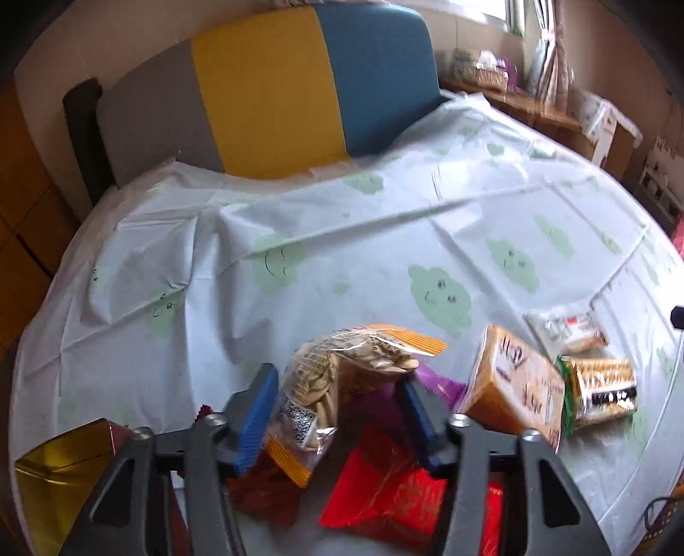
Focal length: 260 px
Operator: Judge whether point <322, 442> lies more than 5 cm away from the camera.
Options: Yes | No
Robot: Yes
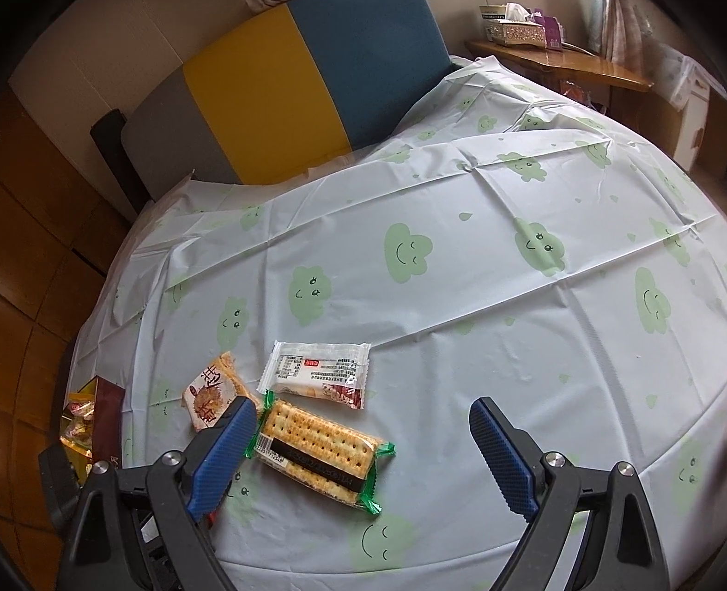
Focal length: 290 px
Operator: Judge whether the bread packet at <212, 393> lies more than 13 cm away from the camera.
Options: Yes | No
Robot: Yes
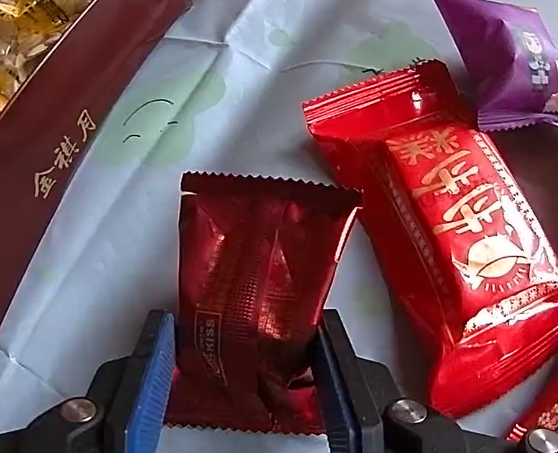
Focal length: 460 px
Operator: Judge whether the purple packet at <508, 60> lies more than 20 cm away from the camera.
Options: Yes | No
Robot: No
